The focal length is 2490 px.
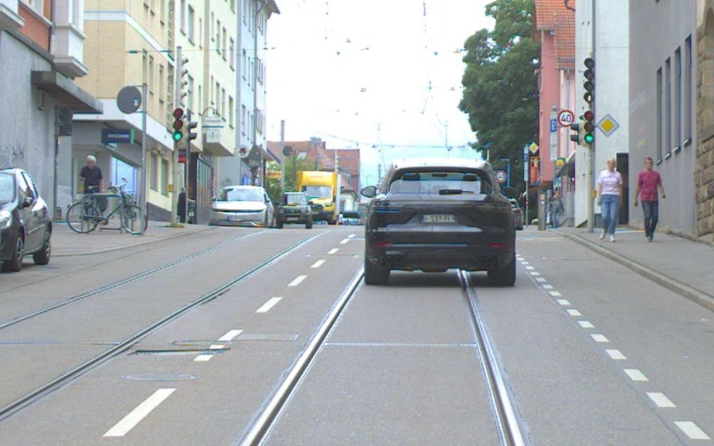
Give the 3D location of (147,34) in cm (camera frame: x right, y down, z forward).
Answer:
(-662, -591, 7908)

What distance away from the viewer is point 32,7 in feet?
176

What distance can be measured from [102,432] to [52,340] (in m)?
7.28

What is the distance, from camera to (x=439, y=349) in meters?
21.0

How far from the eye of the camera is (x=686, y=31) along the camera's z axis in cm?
5723

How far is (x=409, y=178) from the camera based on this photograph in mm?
31578

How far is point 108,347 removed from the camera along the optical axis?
68.3 ft

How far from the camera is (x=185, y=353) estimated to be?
20052mm

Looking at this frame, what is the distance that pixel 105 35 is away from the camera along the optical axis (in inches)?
2574

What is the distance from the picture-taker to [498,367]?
19311 millimetres

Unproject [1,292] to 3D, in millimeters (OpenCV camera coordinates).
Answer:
(-4004, 778, 28368)

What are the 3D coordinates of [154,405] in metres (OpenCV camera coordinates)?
(-1.28, 1.15, 15.89)

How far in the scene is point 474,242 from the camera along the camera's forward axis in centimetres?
3135

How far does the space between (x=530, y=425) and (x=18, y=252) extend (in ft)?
59.9
